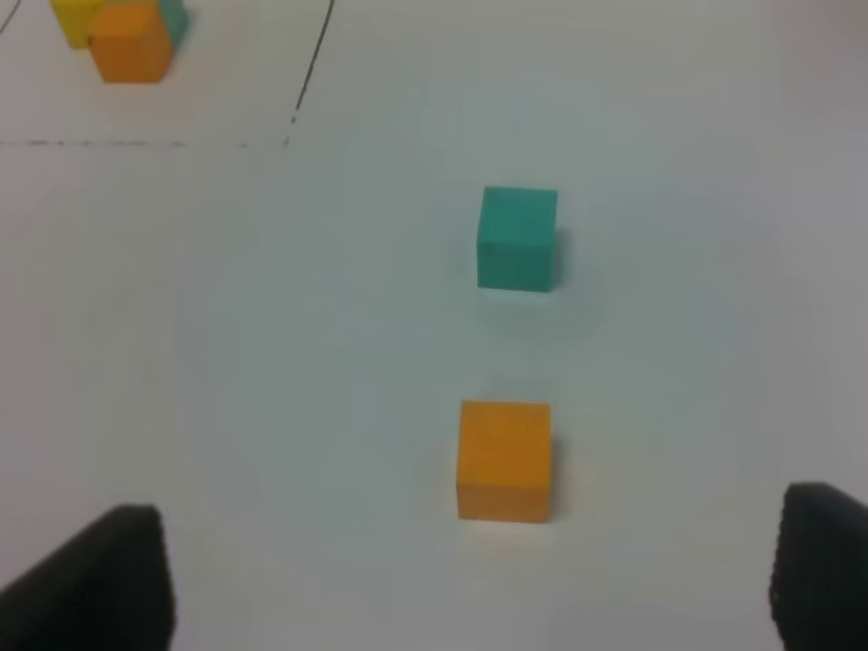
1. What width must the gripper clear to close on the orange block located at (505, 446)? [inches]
1.6 in.
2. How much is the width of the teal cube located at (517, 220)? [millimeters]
39 mm.
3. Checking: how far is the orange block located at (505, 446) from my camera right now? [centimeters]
35.7 cm.
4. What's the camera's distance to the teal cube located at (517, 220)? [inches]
17.2 in.
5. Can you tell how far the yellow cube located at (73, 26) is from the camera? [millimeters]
597 mm.
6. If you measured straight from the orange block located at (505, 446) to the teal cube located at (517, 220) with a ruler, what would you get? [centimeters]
13.5 cm.
